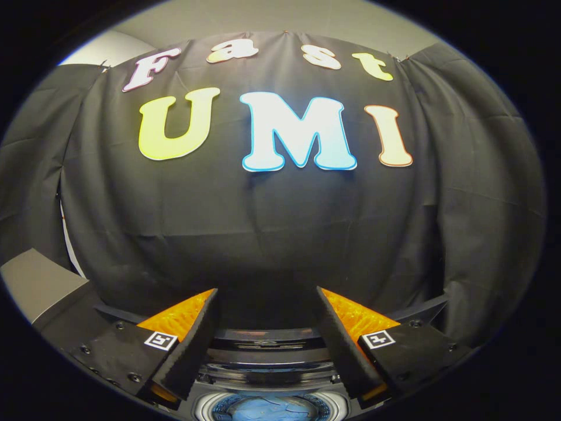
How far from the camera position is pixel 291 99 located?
1.749 ft

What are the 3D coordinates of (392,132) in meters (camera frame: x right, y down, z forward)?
(0.439, -0.351, 0.591)

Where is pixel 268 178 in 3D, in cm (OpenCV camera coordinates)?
(-3.2, -10.1, 52.2)

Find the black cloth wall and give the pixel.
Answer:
[265,234]

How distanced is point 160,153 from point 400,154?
2.796 feet

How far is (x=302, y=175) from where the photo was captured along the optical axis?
53.0 cm

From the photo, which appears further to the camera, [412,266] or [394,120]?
[412,266]

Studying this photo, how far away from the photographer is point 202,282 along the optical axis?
0.544m

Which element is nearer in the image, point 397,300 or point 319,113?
point 319,113

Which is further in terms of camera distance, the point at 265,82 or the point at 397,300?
the point at 397,300

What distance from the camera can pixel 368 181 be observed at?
580 mm

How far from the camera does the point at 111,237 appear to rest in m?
0.513

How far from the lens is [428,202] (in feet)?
2.028

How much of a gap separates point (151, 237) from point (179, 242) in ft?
0.374

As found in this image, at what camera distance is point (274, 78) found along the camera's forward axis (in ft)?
1.736

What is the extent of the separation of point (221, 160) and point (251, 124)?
0.520ft

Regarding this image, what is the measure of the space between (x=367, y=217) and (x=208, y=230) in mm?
504

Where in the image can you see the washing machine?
(265, 365)

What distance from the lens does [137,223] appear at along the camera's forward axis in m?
0.517
